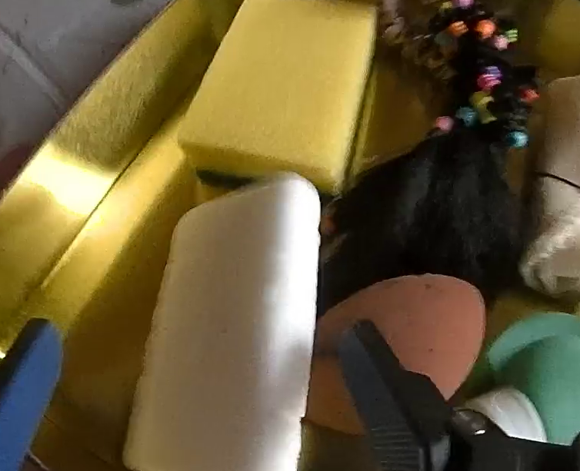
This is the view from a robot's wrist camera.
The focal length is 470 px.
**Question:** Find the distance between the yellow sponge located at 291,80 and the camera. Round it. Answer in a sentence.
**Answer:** It's 8 inches away.

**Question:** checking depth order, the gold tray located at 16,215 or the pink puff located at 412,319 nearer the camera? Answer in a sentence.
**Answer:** The pink puff is closer.

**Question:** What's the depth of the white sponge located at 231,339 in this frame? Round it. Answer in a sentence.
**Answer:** It's about 5 inches away.

